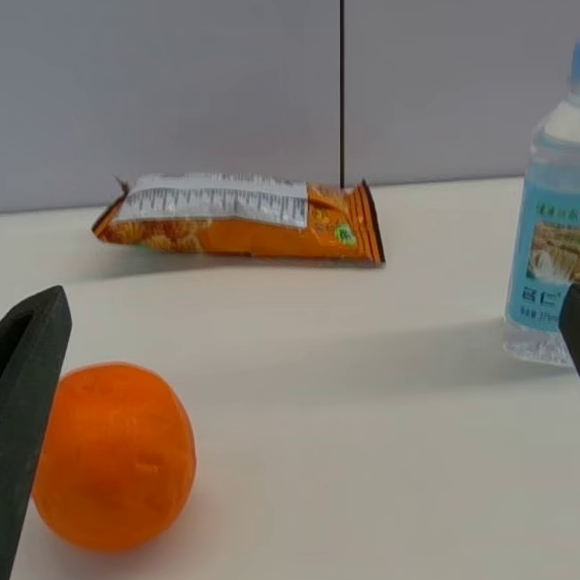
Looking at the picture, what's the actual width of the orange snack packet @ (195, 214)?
62 mm.
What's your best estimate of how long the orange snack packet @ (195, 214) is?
212 mm.
